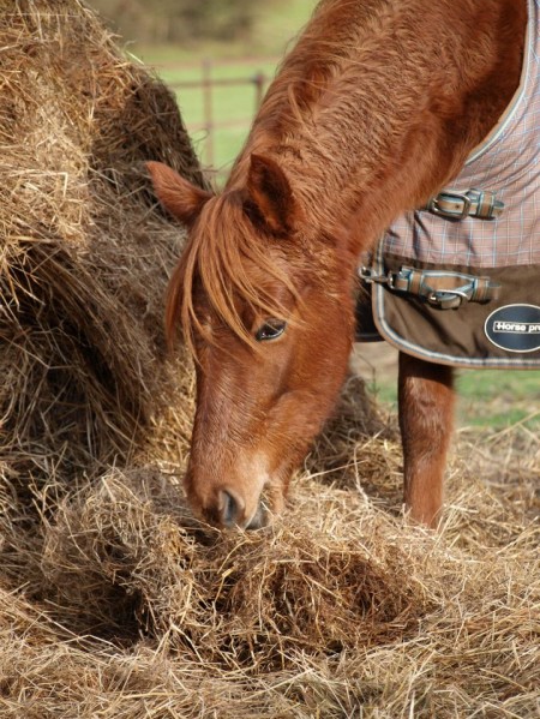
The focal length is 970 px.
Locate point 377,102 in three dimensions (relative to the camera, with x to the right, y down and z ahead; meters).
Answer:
(0.35, -0.83, 3.12)

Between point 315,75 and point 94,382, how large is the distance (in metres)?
1.63

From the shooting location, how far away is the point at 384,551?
3.04 m

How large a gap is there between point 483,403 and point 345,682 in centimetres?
369

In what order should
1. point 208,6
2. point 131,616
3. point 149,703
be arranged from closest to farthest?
point 149,703
point 131,616
point 208,6

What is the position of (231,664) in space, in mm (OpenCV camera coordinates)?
(-118, 921, 2924)

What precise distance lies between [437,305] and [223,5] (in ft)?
101

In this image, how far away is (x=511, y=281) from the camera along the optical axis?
133 inches

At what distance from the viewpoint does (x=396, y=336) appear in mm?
3486

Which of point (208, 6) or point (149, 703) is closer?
point (149, 703)

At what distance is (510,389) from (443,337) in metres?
3.09

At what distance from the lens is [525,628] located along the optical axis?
114 inches

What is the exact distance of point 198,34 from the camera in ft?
105

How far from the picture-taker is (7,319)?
385cm

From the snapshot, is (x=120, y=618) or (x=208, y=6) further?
(x=208, y=6)

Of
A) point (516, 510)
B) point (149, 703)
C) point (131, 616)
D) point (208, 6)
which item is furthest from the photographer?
point (208, 6)

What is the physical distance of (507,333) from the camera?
342 centimetres

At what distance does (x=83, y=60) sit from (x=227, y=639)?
2586mm

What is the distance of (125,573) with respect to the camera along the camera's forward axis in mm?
3207

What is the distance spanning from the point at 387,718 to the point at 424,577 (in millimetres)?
645

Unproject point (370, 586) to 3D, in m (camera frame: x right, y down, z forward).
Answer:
(0.31, 0.70, 3.00)

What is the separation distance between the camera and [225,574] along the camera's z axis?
2971mm

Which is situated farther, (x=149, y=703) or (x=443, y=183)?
(x=443, y=183)
